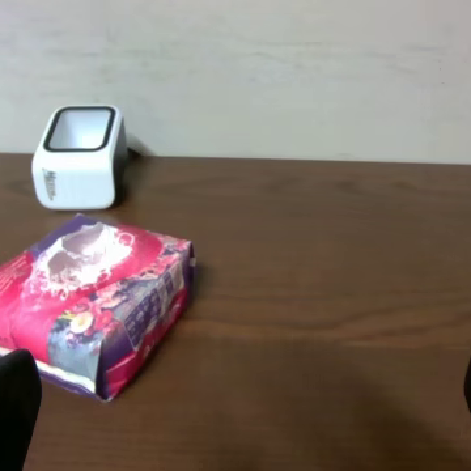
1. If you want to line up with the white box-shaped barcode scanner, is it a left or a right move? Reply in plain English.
That's left.
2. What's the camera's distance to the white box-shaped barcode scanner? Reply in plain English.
The depth is 449 millimeters.
